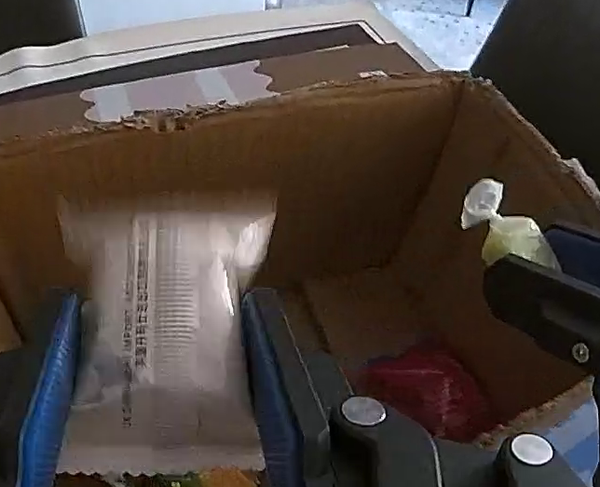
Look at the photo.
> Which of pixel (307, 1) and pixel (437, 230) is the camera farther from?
That's pixel (307, 1).
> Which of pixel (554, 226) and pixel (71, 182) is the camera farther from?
That's pixel (71, 182).
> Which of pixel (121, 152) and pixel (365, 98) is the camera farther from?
That's pixel (365, 98).
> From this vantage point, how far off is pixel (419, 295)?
Estimated at 34.3 cm.
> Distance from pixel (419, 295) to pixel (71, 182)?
It comes to 21.8 cm.
